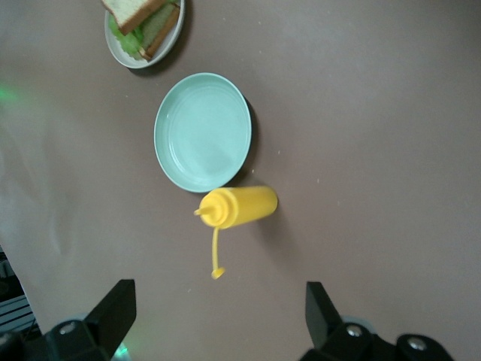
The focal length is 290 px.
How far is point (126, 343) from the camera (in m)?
0.623
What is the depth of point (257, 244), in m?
0.471
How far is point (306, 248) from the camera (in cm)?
43.4
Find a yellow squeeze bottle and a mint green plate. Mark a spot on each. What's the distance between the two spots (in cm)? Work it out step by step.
Yellow squeeze bottle: at (226, 208), depth ≈ 32.6 cm
Mint green plate: at (203, 131), depth ≈ 50.8 cm
Difference in the image plane ≈ 12.9 cm
Depth difference = 50.8 - 32.6 = 18.2 cm
Distance = √(difference in the image plane² + depth difference²) = √(12.9² + 18.2²) = 22.3 cm
